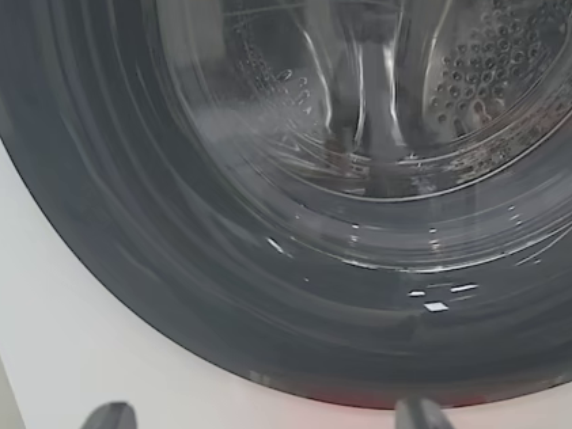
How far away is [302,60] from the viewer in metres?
0.428

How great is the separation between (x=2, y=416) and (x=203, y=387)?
0.405 meters

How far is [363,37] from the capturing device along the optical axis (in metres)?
0.422

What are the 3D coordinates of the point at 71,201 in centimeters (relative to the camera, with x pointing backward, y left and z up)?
(-38.3, 12.2, 0.6)

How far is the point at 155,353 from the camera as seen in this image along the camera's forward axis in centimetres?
45.9

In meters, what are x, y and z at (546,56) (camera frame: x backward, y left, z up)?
(-0.418, -0.152, 0.089)

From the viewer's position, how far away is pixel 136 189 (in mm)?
387

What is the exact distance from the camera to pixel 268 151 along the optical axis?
0.440 meters

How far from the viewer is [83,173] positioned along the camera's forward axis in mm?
378

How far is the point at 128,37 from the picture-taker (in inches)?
14.99

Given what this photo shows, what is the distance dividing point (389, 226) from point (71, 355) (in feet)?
0.787

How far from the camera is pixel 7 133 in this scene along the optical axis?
0.369 metres

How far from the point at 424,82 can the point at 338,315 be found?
0.497ft

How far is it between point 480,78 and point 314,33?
0.103 meters

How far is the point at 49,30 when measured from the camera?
35.4 centimetres

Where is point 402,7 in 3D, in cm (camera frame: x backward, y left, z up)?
(-41.4, -6.7, 11.5)

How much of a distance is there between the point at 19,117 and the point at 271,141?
153mm

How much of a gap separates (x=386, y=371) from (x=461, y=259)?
8.8 cm
